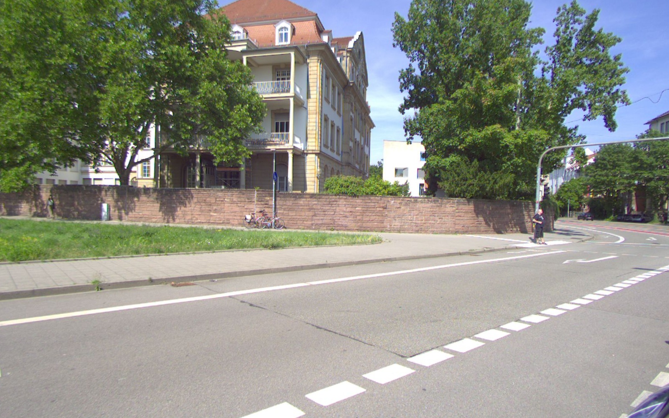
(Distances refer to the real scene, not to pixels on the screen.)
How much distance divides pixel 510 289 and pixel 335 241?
8279 millimetres

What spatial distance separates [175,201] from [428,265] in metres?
18.9

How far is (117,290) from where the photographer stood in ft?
24.7

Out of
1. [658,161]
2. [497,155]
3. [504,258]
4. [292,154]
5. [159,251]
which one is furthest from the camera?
[658,161]

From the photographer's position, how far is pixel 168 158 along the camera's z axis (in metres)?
40.4

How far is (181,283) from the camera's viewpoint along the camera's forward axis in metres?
8.34

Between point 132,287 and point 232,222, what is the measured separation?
17741 millimetres

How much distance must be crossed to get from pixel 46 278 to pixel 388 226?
20405mm

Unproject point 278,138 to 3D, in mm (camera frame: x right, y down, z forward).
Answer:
(-4960, -5966, 35924)

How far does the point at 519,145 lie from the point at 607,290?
20448 mm

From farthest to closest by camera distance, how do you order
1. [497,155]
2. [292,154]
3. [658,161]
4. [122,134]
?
[658,161] → [292,154] → [497,155] → [122,134]

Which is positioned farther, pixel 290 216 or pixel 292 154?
pixel 292 154

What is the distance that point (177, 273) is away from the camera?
344 inches

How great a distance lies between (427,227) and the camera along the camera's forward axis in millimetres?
26753

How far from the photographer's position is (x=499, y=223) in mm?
29478

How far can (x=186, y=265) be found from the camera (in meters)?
9.83

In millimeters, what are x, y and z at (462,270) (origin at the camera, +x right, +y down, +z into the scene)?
(3419, 1600, 11309)

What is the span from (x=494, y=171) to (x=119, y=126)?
76.9ft

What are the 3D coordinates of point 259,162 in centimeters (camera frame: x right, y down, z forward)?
(-709, -422, 3844)

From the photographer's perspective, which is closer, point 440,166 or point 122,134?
point 122,134

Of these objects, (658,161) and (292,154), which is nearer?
(292,154)

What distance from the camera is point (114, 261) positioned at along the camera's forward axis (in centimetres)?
988

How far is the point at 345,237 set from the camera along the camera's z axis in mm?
17687
